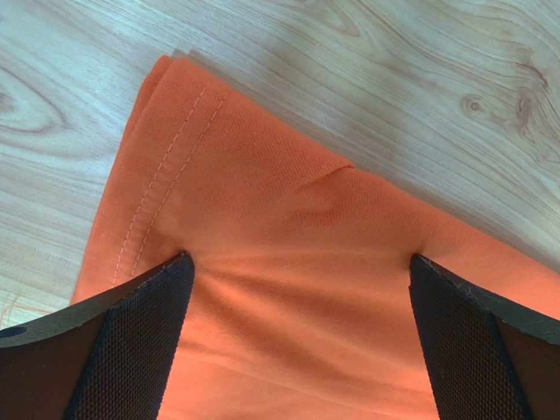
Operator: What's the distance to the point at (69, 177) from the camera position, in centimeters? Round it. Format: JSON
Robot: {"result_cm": 14}
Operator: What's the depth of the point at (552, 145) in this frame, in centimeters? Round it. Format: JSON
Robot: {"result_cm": 14}
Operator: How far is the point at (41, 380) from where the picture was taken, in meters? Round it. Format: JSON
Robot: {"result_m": 0.07}
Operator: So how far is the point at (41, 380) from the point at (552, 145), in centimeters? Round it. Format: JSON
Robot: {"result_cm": 17}
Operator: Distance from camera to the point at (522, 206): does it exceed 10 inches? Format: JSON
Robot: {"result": false}
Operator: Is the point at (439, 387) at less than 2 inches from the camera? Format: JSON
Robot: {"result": false}
